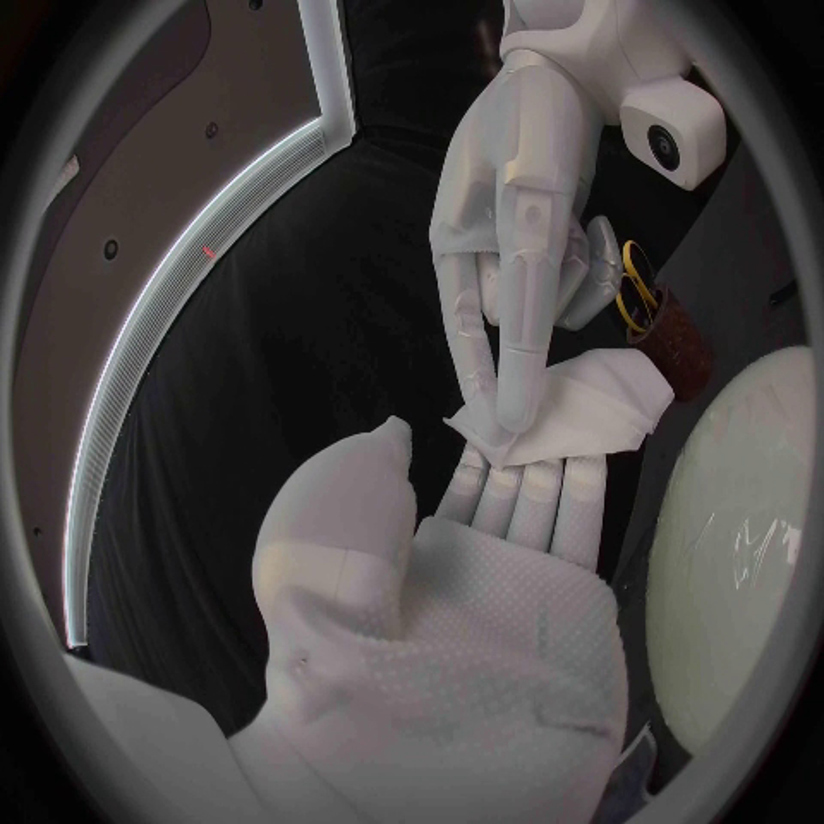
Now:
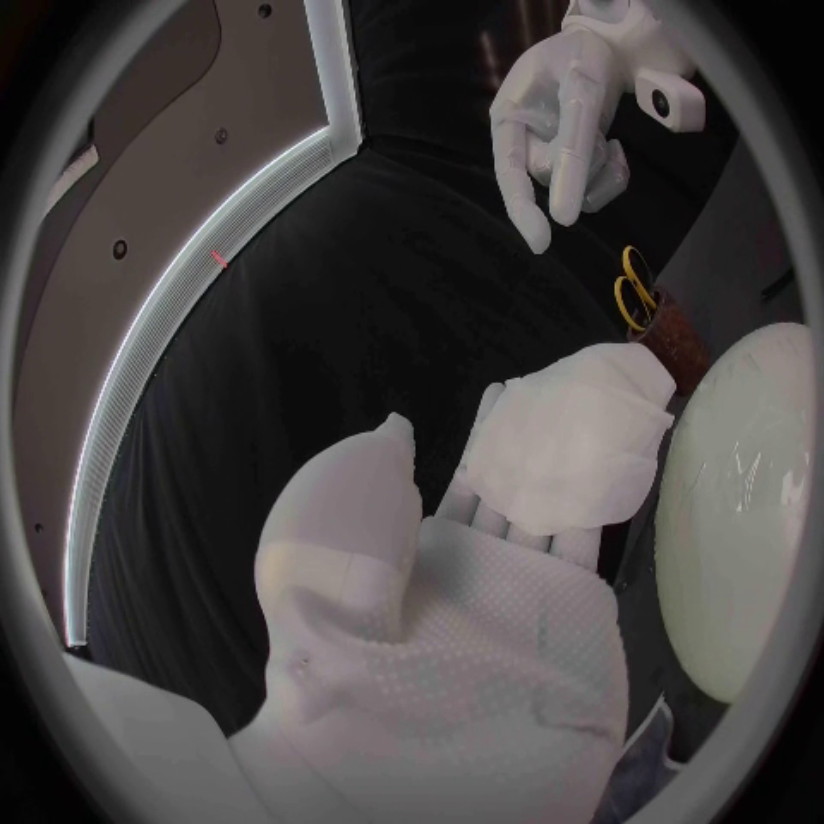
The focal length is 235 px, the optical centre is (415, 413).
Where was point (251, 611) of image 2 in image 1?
[245, 610]
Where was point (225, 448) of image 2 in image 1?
[217, 446]
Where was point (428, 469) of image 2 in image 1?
[419, 466]
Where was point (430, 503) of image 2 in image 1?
[427, 502]
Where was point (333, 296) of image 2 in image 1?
[324, 289]
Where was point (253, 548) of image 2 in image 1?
[245, 546]
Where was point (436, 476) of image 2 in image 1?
[428, 474]
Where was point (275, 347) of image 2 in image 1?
[266, 343]
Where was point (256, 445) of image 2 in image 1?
[247, 443]
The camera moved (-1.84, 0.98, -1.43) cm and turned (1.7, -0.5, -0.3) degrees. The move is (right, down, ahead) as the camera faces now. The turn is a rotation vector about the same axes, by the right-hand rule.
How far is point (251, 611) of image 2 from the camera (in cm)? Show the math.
In image 1: (245, 610)
Lens distortion: too large to triangulate
Estimated depth ≈ 48.7 cm
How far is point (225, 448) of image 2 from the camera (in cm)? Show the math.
In image 1: (217, 446)
Lens distortion: too large to triangulate
Estimated depth ≈ 63.2 cm
